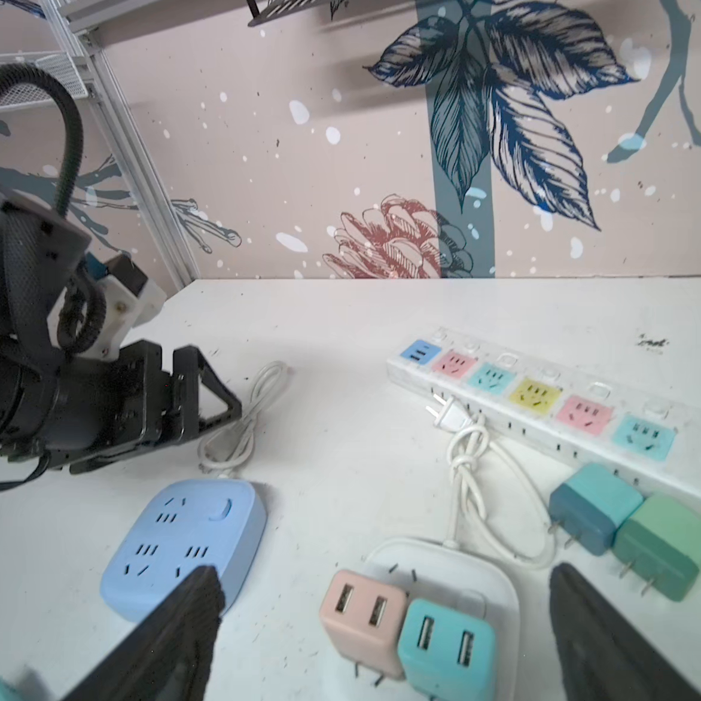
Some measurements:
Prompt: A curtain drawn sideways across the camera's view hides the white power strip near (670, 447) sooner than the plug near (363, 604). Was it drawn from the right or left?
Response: right

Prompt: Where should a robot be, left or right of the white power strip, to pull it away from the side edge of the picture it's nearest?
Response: left

